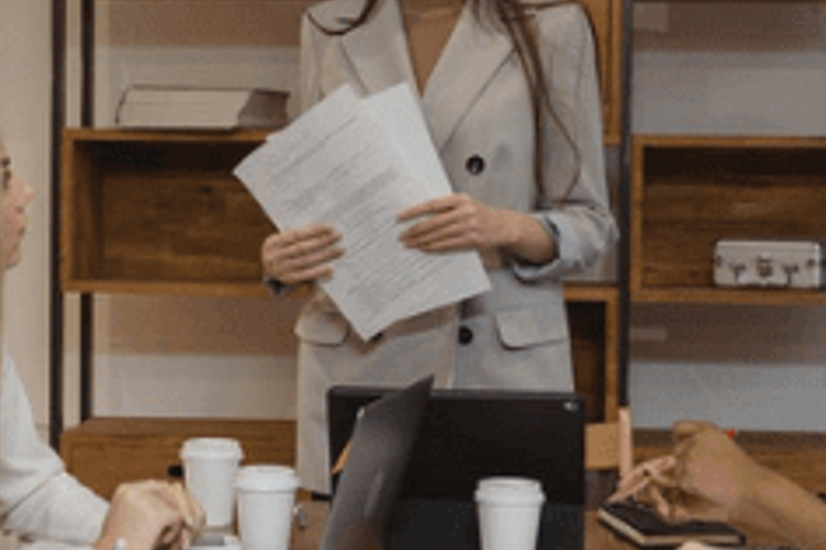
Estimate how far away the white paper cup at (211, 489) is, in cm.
233.0
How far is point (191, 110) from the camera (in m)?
4.13
